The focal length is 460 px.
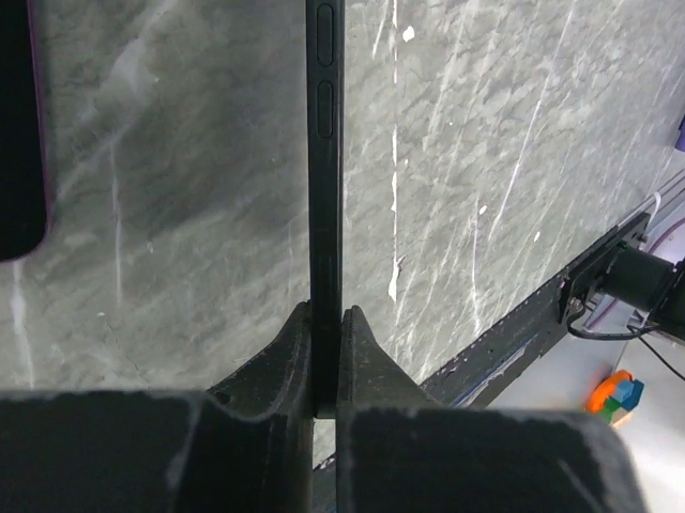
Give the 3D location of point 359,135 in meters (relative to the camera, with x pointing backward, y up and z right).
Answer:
(-0.211, 0.055, 0.008)

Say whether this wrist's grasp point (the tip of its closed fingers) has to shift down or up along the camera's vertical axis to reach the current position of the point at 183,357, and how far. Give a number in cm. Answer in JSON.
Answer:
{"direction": "down", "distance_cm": 2.5}

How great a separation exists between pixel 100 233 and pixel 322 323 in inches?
3.47

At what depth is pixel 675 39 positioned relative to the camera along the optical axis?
0.41 m

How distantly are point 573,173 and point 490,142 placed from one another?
0.475 feet

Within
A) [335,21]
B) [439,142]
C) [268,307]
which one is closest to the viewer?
[335,21]

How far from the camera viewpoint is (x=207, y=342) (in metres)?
0.20

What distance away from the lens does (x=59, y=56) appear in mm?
127

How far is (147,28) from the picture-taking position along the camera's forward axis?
13.8cm

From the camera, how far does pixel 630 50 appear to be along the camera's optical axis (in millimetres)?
362

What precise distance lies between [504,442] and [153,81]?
0.15 m

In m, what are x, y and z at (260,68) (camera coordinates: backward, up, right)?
(-0.167, 0.067, -0.029)

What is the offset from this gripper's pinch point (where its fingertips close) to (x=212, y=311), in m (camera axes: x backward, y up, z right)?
(-0.049, -0.005, -0.053)

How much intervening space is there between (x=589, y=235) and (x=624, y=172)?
0.07m

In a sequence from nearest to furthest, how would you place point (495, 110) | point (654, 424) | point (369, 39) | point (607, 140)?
point (369, 39), point (495, 110), point (607, 140), point (654, 424)

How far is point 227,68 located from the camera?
6.26 inches

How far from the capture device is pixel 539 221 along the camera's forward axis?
38.2 centimetres

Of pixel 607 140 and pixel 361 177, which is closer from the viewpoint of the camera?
pixel 361 177

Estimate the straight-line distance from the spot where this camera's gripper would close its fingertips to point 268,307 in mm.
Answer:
77

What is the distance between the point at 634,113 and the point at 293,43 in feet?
1.27

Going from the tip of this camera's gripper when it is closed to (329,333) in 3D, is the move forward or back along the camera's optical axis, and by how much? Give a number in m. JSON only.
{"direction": "back", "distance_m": 0.035}

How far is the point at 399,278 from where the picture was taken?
0.921 feet

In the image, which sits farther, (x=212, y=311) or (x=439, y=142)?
(x=439, y=142)

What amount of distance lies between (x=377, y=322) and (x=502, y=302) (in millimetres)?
167

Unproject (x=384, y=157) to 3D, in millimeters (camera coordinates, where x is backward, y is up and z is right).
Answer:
(-228, 49, 21)

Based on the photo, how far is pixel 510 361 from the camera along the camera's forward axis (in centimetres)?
46.2

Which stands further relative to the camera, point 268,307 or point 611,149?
point 611,149
